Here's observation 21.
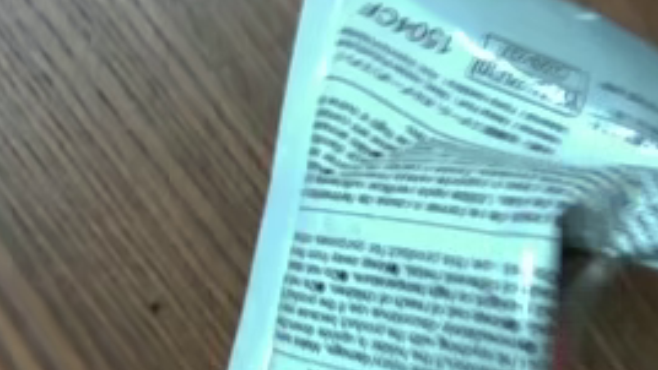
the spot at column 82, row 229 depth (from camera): 124 mm
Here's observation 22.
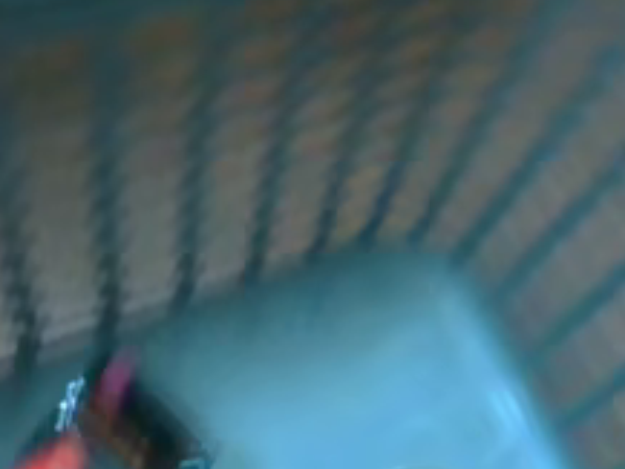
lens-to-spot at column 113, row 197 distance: 351 mm
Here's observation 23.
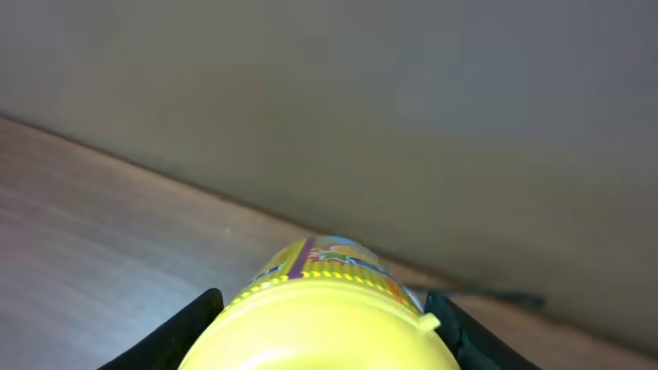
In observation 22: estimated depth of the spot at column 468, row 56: 357 mm
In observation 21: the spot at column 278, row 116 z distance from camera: 124 mm
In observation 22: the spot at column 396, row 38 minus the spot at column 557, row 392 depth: -138 mm
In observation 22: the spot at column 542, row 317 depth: 472 mm
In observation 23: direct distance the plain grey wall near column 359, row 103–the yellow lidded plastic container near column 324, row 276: 178 mm
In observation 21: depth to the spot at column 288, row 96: 123 mm
